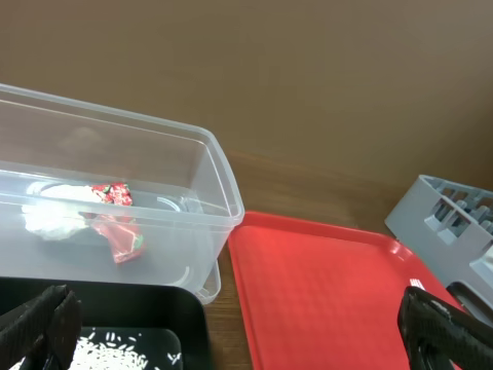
<question>How far must the arm move sideways so the gripper is aligned with the black tray located at (153,312)? I need it in centimeters.</question>
<answer>left 6.9 cm</answer>
<question>what's the forward distance to the black tray located at (153,312) from the fingertips along the approach axis
I need it in centimeters.</question>
<answer>12.4 cm</answer>
<question>What's the end-effector-frame vertical offset between the gripper's line and the black tray located at (153,312)? I need it in centimeters.</question>
<answer>down 13.7 cm</answer>
